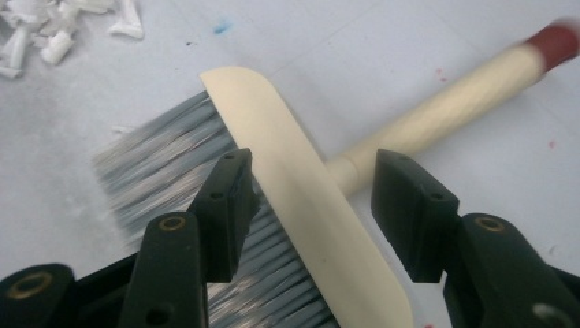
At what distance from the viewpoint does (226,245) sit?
7.5 cm

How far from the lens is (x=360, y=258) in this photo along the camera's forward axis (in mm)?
126

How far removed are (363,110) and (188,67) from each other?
10.7 centimetres

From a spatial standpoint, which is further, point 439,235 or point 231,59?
point 231,59

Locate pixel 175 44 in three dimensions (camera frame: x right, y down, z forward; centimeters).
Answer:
(-6.9, -7.3, 18.1)

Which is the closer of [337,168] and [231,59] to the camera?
[337,168]

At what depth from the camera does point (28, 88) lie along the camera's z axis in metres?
0.168

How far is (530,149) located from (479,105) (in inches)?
1.71

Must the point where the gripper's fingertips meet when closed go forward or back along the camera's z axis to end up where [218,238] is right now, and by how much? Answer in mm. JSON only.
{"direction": "back", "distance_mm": 38}

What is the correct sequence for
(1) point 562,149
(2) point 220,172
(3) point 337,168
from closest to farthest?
1. (2) point 220,172
2. (3) point 337,168
3. (1) point 562,149

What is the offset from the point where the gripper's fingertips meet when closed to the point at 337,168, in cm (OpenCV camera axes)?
(1.5, -0.4, 3.9)

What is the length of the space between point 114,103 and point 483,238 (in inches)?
7.20

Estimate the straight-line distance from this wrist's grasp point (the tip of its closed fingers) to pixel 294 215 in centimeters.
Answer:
2.5

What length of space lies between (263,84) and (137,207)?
90mm

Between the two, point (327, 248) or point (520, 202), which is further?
point (520, 202)

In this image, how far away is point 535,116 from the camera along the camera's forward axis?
0.177 m

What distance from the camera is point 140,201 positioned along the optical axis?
153mm

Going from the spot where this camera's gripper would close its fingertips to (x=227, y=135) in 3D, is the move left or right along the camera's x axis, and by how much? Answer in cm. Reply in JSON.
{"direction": "left", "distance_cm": 3.9}

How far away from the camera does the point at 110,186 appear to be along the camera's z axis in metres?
0.154

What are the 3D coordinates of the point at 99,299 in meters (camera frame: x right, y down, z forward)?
(-0.041, 0.029, 0.064)

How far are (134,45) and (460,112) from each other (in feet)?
0.633

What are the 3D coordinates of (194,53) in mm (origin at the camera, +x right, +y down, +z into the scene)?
(-57, -67, 179)

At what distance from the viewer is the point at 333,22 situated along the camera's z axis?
19.0cm

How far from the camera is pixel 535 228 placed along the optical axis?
0.158m

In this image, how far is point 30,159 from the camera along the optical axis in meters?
0.157

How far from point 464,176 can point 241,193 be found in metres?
0.136

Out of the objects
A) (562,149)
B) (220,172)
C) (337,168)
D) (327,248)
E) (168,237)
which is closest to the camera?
(168,237)
